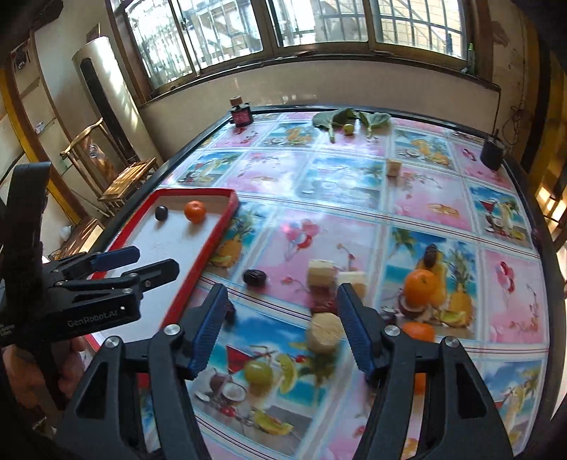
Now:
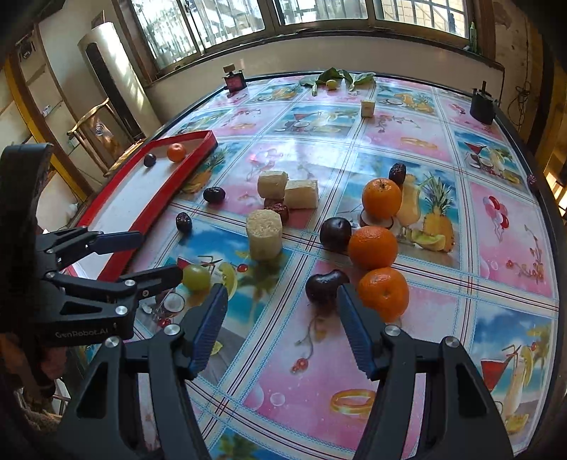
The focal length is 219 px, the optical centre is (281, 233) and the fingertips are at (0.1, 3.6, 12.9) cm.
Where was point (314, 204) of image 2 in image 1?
[362, 296]
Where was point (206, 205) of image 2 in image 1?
[245, 286]
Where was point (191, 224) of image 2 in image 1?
[235, 310]
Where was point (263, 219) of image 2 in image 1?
[327, 325]
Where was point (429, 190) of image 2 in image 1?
[454, 267]
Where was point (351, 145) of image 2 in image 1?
[384, 218]
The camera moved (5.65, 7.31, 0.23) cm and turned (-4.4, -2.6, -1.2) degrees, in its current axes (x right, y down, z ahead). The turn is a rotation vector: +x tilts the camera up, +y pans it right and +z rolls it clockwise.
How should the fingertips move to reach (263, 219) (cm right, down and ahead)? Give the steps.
Same point in image 1: (327, 325)
Lens distortion: too large to triangulate
Estimated depth ≈ 16.4 cm
Right of the camera = (x − centre x) × depth ÷ focal length = (263 − 281) × 16.4 ÷ 219 = -1.3 cm
Down from the camera = (y − centre y) × depth ÷ focal length = (219 − 233) × 16.4 ÷ 219 = -1.0 cm
From the fingertips = (right, down, depth) − fingertips = (-1.3, -1.0, 16.4) − (0.1, 3.6, 12.9) = (-1.4, -4.6, 3.5) cm
Between the fingers? no
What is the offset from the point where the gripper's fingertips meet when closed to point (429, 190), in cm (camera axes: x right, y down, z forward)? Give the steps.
Same point in image 1: (454, 267)
Lens distortion: too large to triangulate
Estimated depth ≈ 18.4 cm
Right of the camera ≈ 15.3 cm
Down from the camera ≈ -4.4 cm
From the fingertips = (right, down, depth) − fingertips = (15.3, -4.4, 18.4) − (0.1, 3.6, 12.9) = (15.2, -8.0, 5.5) cm
Between the fingers? no
